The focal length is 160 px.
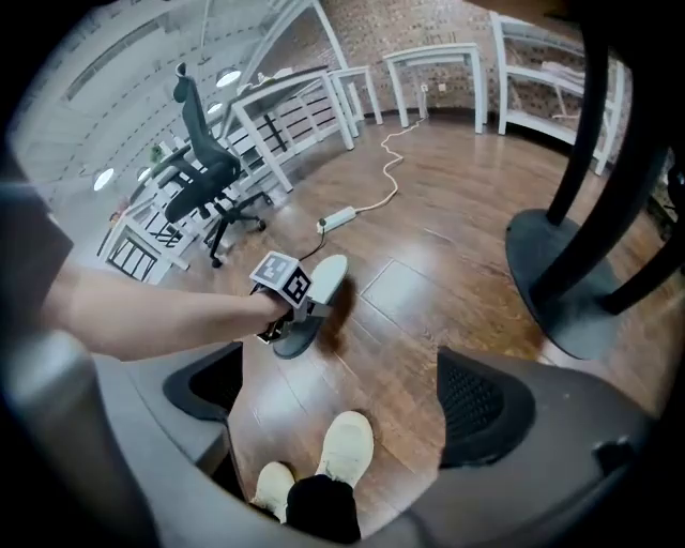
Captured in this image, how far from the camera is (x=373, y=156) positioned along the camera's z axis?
1.162 m

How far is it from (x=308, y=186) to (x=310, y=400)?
1.357m

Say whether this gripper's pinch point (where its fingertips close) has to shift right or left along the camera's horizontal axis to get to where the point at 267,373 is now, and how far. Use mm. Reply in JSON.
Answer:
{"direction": "left", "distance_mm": 263}

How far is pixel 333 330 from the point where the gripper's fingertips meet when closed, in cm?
42.2

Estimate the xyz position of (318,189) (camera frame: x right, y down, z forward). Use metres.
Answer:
(-0.177, -0.604, 1.109)

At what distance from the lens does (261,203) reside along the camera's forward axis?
4.551 ft

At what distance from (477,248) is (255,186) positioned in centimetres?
243.3

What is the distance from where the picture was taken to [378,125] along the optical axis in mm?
1812

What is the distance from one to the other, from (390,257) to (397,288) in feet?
0.429

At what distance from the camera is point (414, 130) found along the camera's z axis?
1332mm

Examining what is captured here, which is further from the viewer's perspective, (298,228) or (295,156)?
(295,156)

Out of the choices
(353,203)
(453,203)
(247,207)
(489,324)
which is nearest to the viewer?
(489,324)

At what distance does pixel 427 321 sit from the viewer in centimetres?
42.2

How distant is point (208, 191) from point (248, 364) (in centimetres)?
107.8

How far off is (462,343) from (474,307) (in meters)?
0.111

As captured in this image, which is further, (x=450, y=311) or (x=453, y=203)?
(x=453, y=203)

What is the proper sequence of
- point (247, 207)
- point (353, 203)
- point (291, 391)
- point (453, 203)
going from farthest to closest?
point (247, 207) > point (353, 203) > point (453, 203) > point (291, 391)

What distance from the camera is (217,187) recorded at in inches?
34.08

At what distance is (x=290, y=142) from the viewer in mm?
2071

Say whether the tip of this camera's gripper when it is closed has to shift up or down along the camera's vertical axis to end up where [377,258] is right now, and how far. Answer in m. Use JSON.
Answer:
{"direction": "up", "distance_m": 0.104}

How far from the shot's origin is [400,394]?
1.138 feet

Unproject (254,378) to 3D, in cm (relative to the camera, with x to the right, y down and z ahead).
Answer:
(-33.1, 40.0, 49.7)

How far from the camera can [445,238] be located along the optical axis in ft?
1.774

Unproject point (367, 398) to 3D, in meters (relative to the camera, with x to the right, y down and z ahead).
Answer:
(0.068, 0.342, 0.366)

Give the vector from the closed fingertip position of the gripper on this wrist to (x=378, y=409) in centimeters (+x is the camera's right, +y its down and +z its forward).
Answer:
(10.1, 30.8, 23.6)

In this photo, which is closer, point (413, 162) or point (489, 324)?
point (489, 324)

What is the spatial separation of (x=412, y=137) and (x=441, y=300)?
161.8cm
